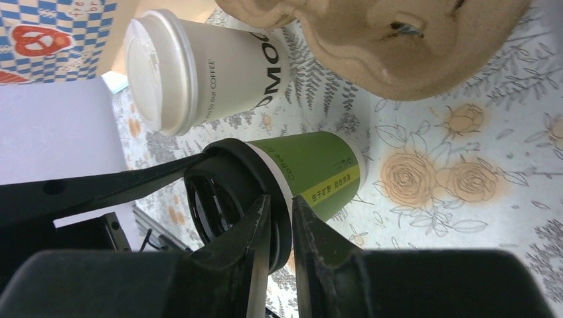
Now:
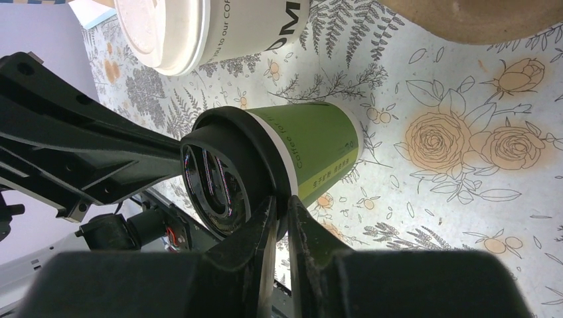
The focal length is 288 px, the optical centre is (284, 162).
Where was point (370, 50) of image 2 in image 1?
[342, 102]
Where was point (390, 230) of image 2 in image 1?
hidden
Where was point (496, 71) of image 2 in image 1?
[445, 116]
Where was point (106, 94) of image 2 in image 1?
[129, 147]
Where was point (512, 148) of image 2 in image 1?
[471, 181]
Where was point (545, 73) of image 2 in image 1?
[483, 116]
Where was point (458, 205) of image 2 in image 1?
[436, 237]
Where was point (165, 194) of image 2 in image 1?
[181, 238]
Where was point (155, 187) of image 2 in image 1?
[171, 231]
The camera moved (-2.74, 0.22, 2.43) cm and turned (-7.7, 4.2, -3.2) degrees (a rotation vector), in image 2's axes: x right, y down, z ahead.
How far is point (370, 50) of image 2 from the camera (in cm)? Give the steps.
Match in image 1: (342, 102)
Lens distortion: small
Without the rotation = (342, 102) rotated by (7.7, -4.2, 3.2) degrees = (326, 64)
Disparity in x = 326 − 370 = -44 px
Pixels from centre = 326 − 284 = 42 px
Depth = (focal length × move right − pixels from centre × move ahead) / disparity = (288 × (-2.74) − 42 × 2.43) / (-44) = (-789.12 − 102.06) / (-44) = -891.18 / (-44) = 20.3 cm
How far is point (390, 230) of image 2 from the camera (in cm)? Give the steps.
Match in image 1: hidden, so can't triangulate
Depth ≈ 23.7 cm
